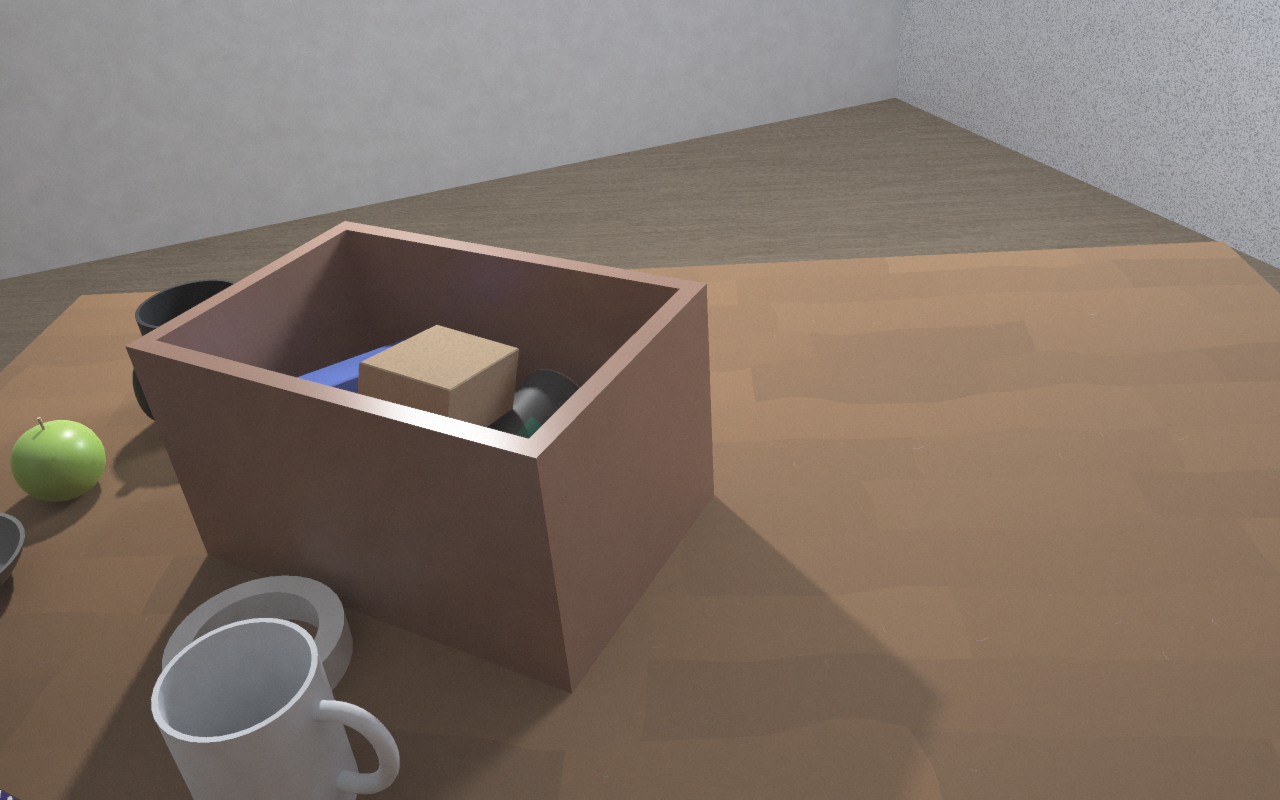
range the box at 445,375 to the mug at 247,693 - 20.3 centimetres
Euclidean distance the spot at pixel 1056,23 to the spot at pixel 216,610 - 355.1 centimetres
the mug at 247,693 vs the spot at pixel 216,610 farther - the spot at pixel 216,610
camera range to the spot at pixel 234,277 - 332.4 centimetres
